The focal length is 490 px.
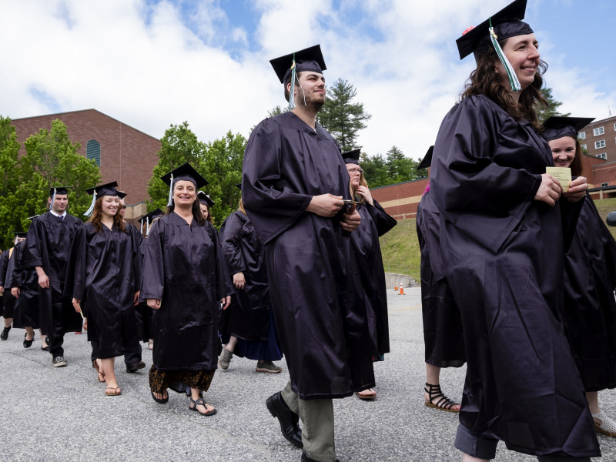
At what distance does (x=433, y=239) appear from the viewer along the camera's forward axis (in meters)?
3.67

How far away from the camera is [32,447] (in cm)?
311

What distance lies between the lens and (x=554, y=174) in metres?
2.00

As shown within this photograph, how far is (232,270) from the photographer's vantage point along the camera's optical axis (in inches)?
223

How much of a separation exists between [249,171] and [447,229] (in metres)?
1.13

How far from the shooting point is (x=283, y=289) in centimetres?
247

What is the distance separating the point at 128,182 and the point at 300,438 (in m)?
35.9

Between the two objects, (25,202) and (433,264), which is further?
(25,202)

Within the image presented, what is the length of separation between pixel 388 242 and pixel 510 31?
115 feet

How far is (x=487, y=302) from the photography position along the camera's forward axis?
183cm

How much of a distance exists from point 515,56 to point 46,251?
6.85m

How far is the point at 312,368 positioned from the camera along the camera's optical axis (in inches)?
93.7

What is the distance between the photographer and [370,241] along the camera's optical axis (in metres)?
4.34

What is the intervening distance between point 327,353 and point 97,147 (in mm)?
36485

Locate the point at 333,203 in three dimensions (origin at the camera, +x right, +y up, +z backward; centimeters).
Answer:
(13, 14, -250)

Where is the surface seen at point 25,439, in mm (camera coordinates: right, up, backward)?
(-1893, -1393, -3291)

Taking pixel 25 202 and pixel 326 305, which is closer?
pixel 326 305

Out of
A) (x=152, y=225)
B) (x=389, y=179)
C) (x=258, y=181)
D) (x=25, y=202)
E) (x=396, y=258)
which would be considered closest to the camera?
(x=258, y=181)

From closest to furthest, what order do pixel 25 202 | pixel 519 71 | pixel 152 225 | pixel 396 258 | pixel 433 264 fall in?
pixel 519 71 → pixel 433 264 → pixel 152 225 → pixel 25 202 → pixel 396 258

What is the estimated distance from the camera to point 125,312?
506 cm

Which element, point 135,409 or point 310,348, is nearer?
point 310,348

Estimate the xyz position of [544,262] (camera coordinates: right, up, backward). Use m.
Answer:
(0.91, -0.12, -1.88)

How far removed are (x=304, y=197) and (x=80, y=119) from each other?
120 feet
